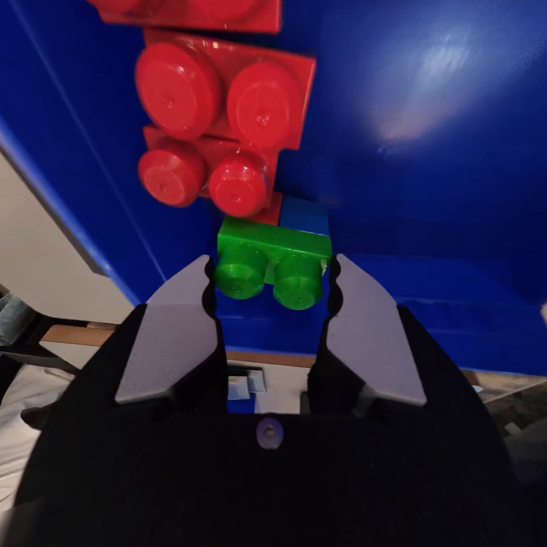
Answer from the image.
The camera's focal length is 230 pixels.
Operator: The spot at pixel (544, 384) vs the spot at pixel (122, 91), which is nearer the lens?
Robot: the spot at pixel (122, 91)
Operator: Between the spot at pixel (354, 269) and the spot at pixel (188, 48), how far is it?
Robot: 105 mm
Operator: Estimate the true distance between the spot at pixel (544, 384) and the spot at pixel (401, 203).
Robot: 3221 mm
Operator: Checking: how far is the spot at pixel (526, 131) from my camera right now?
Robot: 140 mm
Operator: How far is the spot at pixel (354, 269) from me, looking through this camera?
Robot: 111 mm
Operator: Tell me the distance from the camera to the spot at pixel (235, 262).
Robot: 113 mm
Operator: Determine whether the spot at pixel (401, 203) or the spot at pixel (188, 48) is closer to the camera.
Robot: the spot at pixel (188, 48)
